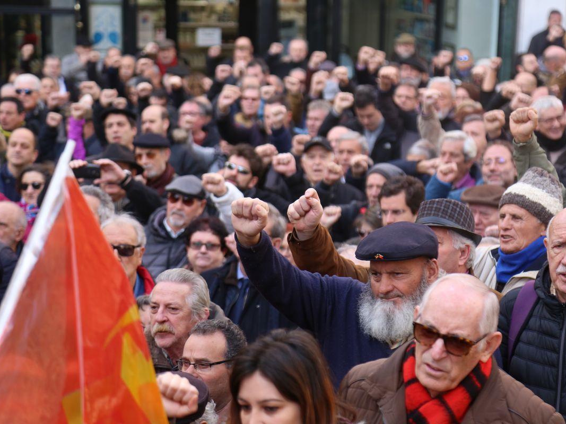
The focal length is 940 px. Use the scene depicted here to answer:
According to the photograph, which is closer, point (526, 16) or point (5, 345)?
point (5, 345)

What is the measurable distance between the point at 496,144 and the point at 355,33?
42.8 feet

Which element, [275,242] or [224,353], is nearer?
[224,353]

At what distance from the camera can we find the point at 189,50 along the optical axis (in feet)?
61.6

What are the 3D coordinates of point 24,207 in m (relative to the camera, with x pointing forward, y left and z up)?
(7.35, 2.00, 0.03)

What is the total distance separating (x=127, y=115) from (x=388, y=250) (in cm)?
544

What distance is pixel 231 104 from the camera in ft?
30.2

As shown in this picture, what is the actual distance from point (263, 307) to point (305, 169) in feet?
8.25

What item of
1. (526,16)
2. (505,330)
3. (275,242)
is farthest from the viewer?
(526,16)

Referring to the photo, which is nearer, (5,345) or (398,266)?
(5,345)

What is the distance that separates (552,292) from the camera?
3.59 m

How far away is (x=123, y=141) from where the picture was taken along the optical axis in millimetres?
8499

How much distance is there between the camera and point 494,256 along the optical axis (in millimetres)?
4715

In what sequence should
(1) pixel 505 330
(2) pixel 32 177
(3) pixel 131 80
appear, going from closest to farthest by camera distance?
(1) pixel 505 330, (2) pixel 32 177, (3) pixel 131 80

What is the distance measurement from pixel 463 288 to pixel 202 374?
131 centimetres

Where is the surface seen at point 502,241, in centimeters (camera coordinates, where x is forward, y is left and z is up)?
(450, -105, -14)

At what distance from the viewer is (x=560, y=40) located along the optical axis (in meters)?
14.2

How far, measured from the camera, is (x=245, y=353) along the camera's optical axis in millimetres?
2762

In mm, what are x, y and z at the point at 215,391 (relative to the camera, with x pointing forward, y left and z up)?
(3764, 270, -715)

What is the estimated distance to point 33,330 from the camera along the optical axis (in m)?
2.25

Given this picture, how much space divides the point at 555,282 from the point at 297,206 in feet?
3.38

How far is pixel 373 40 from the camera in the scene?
1937 cm

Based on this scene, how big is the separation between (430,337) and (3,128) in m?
7.70
